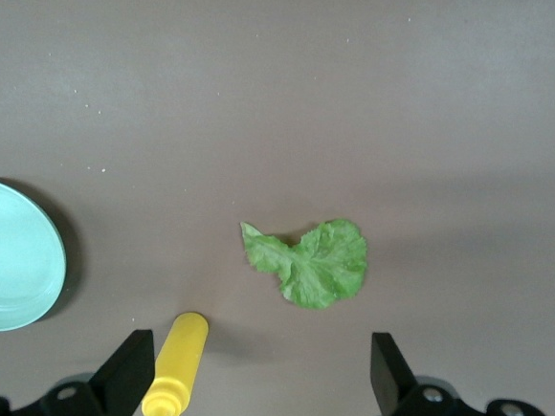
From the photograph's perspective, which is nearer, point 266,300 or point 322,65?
point 322,65

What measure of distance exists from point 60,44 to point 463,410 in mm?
500

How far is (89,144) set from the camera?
450 millimetres

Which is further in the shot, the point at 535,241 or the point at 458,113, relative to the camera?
the point at 535,241

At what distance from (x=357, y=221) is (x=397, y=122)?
0.13 m

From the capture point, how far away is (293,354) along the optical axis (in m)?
0.52

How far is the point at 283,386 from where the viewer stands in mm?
528

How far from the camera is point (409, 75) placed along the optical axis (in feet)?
1.39

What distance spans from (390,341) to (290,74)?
0.36 meters

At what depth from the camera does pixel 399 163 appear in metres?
0.45

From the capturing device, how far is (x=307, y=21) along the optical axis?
0.41 metres

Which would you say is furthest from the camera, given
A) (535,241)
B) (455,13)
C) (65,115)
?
(535,241)

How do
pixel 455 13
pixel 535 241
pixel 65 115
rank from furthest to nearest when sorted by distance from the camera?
pixel 535 241, pixel 65 115, pixel 455 13

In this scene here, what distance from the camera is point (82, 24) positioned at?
41.8 centimetres

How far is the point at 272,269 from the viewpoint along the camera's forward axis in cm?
47.7

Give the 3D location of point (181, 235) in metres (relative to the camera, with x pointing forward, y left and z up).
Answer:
(0.475, 0.122, -0.035)

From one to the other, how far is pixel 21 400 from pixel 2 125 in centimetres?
38.5

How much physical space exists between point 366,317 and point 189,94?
1.202 feet

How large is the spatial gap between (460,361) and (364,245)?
0.23 m

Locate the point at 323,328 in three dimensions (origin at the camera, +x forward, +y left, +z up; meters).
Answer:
(0.505, -0.064, -0.165)

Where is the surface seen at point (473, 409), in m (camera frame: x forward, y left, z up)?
(0.105, -0.057, -0.059)

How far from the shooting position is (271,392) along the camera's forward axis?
530 millimetres

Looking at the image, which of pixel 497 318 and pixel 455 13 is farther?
pixel 497 318
